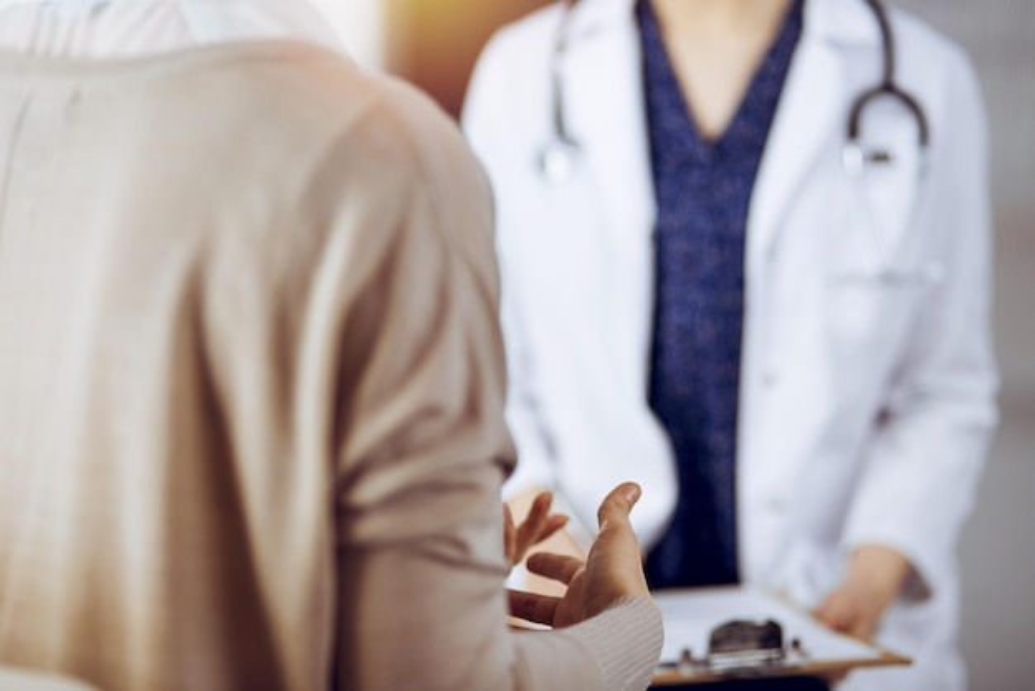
more remote of the clipboard @ 756,637 and point 724,232 = Point 724,232
the clipboard clip @ 744,650 camera range = 1.45 meters
measured depth of point 20,301 = 1.05 meters
camera depth of point 43,230 = 1.05 meters
measured depth of point 743,52 = 2.05 meters
distance between point 20,301 and the clipboard @ 756,637 = 0.70 meters
